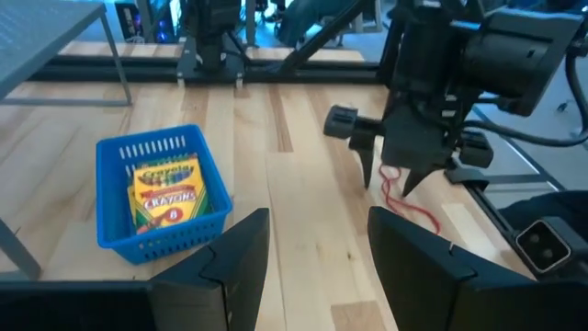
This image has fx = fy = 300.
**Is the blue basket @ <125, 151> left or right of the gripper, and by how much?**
Close to 8 in to the left.

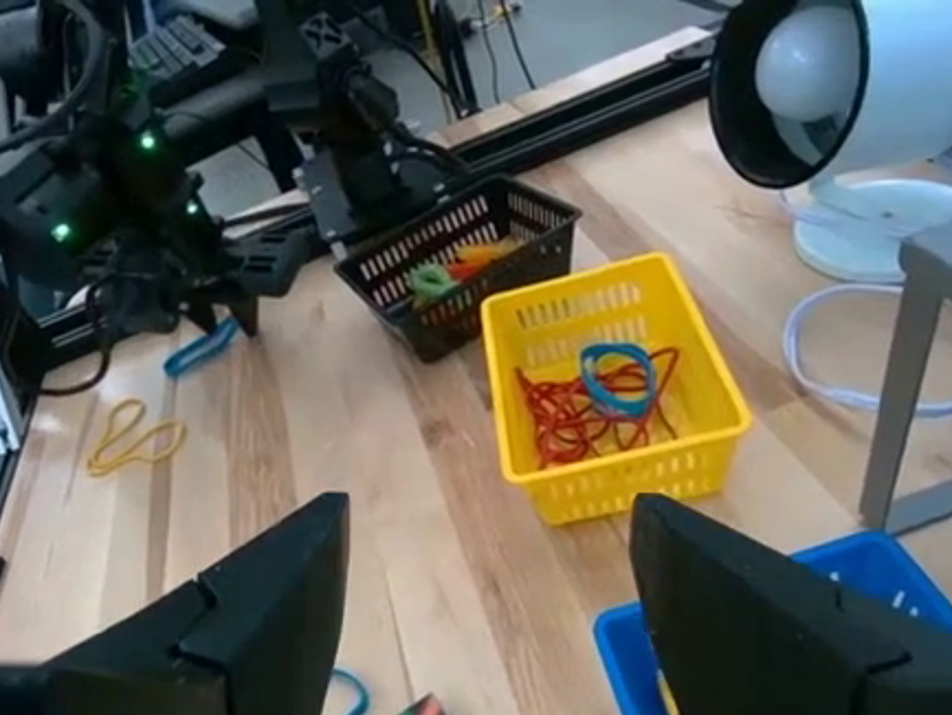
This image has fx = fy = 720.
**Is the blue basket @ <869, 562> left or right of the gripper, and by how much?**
Close to 6 in to the right.

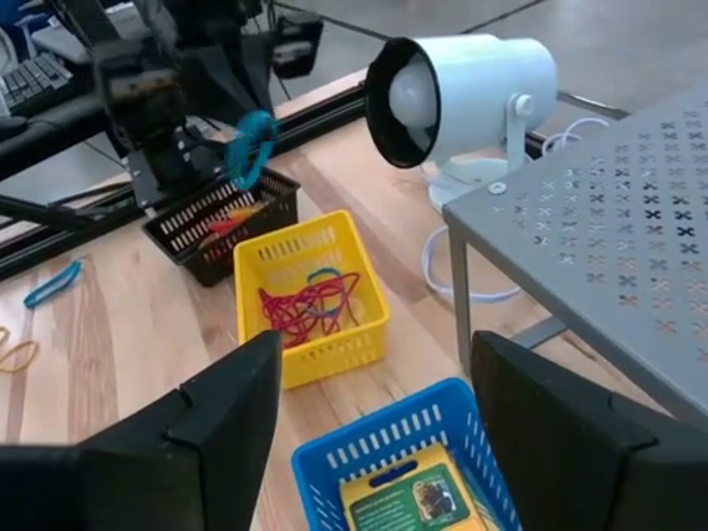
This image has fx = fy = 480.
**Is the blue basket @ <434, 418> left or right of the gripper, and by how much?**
Close to 2 in to the right.

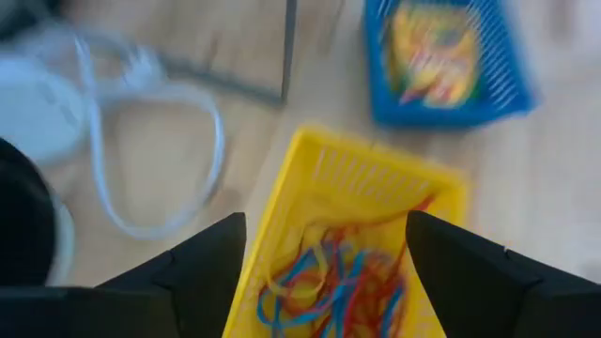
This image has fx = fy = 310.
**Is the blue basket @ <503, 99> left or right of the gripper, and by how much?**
Close to 6 in to the right.

